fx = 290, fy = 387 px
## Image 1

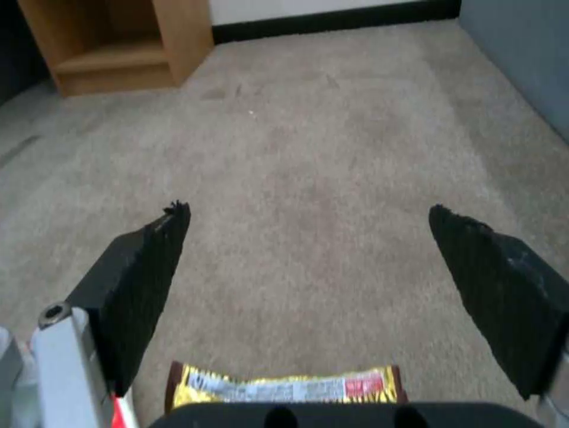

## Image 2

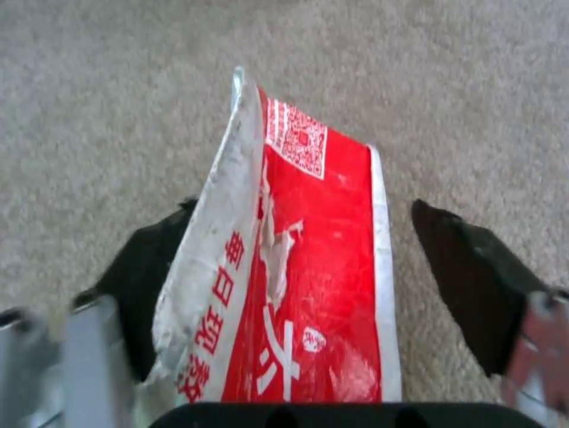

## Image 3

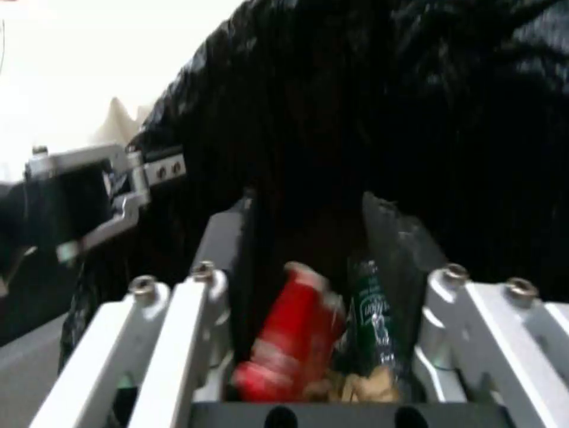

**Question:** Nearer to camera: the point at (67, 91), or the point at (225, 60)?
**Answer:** The point at (225, 60), by the look of it.

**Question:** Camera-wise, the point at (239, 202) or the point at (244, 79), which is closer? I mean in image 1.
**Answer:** It looks like the point at (239, 202) is nearer.

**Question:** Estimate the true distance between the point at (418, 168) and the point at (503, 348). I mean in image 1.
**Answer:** About 0.415 m apart.

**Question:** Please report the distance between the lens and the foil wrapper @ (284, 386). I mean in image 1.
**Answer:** It's roughly 0.267 m from the lens.

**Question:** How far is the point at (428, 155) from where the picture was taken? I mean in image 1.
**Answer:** That's 0.483 m.

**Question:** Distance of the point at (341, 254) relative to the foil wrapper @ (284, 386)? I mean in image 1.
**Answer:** 0.148 m or so.

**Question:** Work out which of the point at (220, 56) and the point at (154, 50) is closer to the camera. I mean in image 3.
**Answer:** The point at (220, 56) is closer to the camera.

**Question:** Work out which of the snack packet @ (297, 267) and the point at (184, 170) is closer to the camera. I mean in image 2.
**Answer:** The snack packet @ (297, 267) is closer to the camera.

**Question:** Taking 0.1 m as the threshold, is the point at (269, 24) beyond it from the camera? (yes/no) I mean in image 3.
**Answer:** Yes.

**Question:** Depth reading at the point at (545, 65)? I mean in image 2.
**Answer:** It's roughly 0.227 m from the lens.

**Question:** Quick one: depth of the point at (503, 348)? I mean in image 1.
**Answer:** The point at (503, 348) sits about 0.086 m away.

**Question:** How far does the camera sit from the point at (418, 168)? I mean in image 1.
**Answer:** Close to 0.465 m.

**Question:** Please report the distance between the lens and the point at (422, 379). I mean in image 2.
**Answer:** 0.127 m from the camera.

